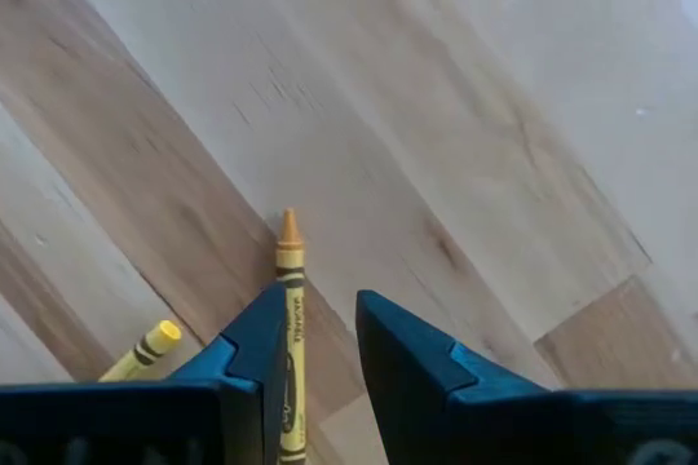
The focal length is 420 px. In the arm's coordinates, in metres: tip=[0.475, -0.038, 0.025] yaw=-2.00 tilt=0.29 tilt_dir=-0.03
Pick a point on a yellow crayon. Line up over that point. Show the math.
Yellow crayon: pixel (291, 244)
Where the gripper would land: (334, 281)
Gap right in the picture: about -0.013 m
Gap up in the picture: about 0.013 m
Picture right, in the arm's axes = (cos(yaw), sin(yaw)) = (cos(-2.00), sin(-2.00)) = (-0.416, -0.909)
Picture up, in the arm's axes = (-sin(yaw), cos(yaw)) = (0.909, -0.416)
Move = gap right * picture right + gap up * picture up = -0.013 * (-0.416, -0.909) + 0.013 * (0.909, -0.416) = (0.017, 0.006) m
New position = tip + move = (0.475, -0.038) + (0.017, 0.006) = (0.492, -0.032) m
Distance to move = sqrt(0.017^2 + 0.006^2) = 0.018 m
Already lined up (within 0.02 m)? 0.018 < 0.02, so yes
